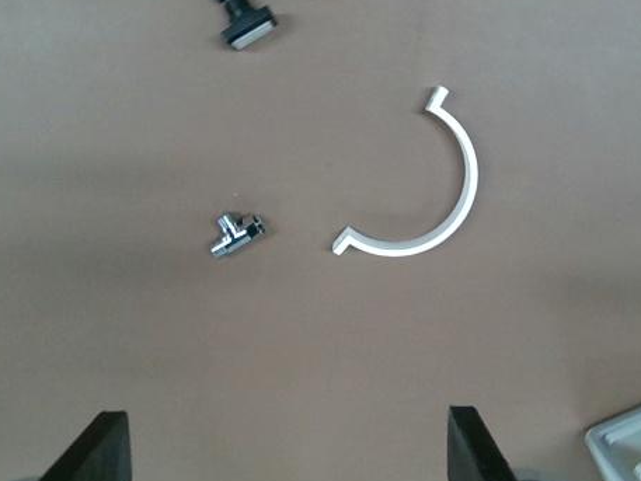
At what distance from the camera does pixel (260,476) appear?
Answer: Close to 65.3 centimeters.
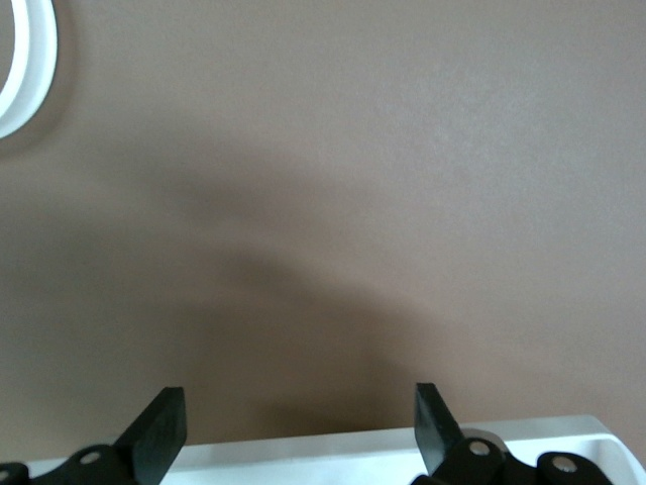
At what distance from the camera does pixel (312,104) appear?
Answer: Close to 25.7 centimeters.
